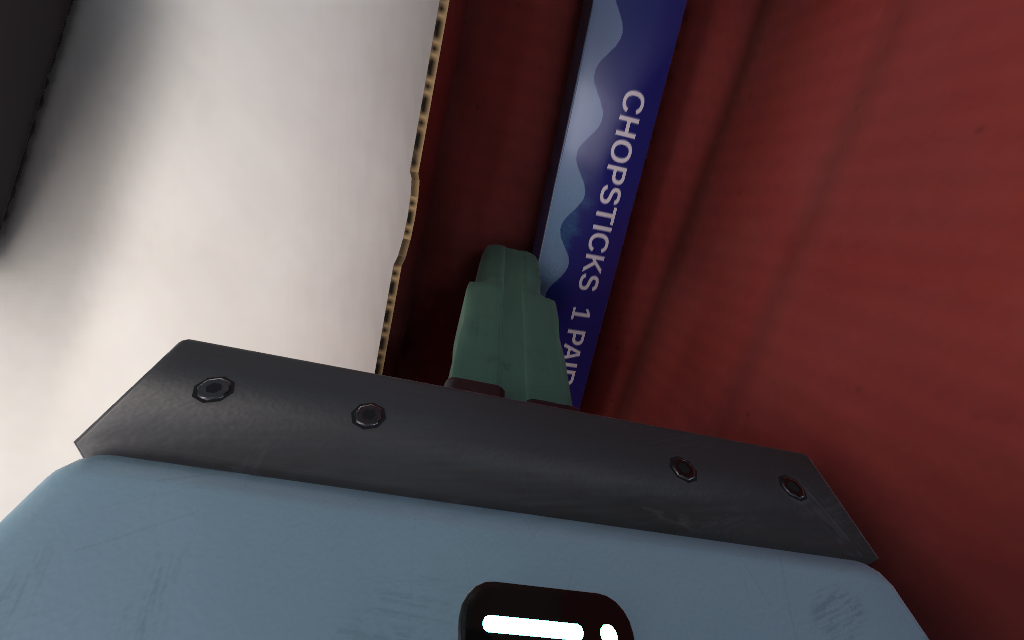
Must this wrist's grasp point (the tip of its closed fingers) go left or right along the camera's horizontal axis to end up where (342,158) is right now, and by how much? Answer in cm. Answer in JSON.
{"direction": "left", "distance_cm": 5.7}

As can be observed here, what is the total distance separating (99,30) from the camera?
0.122 meters

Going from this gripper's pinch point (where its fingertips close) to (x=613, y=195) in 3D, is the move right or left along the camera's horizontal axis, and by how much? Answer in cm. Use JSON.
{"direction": "right", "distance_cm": 3.8}

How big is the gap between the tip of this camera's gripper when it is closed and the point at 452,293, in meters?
0.023

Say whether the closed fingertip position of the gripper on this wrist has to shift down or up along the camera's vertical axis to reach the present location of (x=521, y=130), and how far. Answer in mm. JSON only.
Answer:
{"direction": "up", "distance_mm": 49}

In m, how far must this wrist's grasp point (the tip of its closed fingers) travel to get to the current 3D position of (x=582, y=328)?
0.037

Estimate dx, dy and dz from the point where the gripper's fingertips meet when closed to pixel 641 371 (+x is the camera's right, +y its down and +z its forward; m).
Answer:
(0.058, 0.041, 0.022)

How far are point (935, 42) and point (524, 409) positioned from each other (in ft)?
0.388

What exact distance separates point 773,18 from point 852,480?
147 mm

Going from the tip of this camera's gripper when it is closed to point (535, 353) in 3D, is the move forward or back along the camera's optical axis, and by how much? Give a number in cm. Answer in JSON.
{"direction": "back", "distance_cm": 5.2}

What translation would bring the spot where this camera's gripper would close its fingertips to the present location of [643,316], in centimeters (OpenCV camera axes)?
(5.8, 1.7, 2.0)

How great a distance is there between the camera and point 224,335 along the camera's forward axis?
153 mm

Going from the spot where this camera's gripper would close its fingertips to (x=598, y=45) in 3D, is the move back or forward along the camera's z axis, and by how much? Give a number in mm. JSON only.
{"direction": "back", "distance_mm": 25}

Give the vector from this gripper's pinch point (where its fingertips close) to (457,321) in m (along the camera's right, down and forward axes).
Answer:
(-0.020, 0.019, 0.010)

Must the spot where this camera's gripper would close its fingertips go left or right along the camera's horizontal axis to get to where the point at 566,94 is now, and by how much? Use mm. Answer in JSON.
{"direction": "right", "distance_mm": 21}

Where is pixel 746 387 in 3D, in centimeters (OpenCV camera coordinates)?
(6.9, 2.0, 11.8)

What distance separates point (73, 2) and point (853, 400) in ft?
0.773

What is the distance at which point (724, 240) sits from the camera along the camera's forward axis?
139 millimetres

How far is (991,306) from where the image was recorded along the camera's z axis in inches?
2.77

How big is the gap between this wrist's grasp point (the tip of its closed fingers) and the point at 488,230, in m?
0.017
